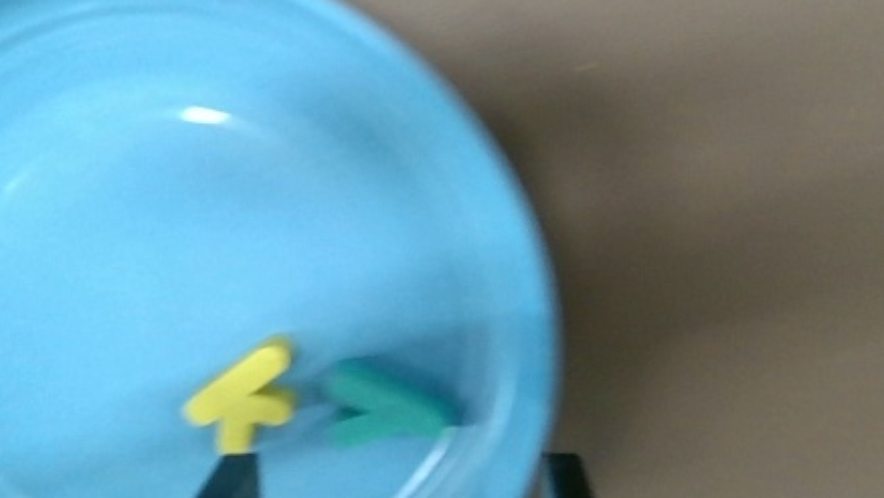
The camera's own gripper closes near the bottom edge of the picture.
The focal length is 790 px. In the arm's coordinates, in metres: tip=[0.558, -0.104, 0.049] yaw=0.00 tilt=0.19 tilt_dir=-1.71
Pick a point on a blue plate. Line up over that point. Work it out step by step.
Blue plate: pixel (94, 167)
Going straight down, the gripper lands at: (414, 384)
Gap right in the picture ~ -0.081 m
Gap up in the picture ~ 0.058 m
Picture right, in the arm's axes = (cos(yaw), sin(yaw)) = (cos(0.00), sin(0.00)) = (1.000, 0.000)
Picture up, in the arm's axes = (-sin(yaw), cos(yaw)) = (0.000, 1.000)
Move = gap right * picture right + gap up * picture up = -0.081 * (1.000, 0.000) + 0.058 * (0.000, 1.000) = (-0.081, 0.058) m
New position = tip + move = (0.558, -0.104) + (-0.081, 0.058) = (0.477, -0.046) m
Length of the move = sqrt((-0.081)**2 + 0.058**2) = 0.100 m
Already lined up (within 0.02 m)? 0.100 >= 0.02, so no
